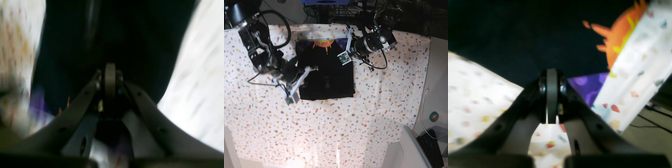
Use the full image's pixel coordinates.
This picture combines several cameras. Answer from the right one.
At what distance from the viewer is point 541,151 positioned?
0.184 m

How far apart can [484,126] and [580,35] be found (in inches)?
7.62

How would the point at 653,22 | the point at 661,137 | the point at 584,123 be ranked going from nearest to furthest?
the point at 584,123 < the point at 653,22 < the point at 661,137

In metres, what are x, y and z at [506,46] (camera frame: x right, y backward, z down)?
(-0.076, -0.173, -0.052)

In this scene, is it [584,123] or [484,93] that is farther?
[484,93]

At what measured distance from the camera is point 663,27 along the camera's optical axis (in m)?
0.157

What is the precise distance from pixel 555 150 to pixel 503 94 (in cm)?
11.0

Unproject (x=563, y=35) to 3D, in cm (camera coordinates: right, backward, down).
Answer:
(0.5, -17.1, -6.4)

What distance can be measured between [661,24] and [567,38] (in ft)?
0.366

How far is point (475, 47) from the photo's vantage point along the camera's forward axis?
0.173m

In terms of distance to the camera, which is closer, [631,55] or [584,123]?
[584,123]

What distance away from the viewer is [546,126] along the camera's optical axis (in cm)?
18.0

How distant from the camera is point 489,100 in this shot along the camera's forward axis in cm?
18.2

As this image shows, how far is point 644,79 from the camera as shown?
0.158 meters

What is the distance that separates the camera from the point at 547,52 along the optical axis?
17.4 centimetres

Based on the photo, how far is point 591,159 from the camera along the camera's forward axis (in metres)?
0.038

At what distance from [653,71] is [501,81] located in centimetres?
19.5
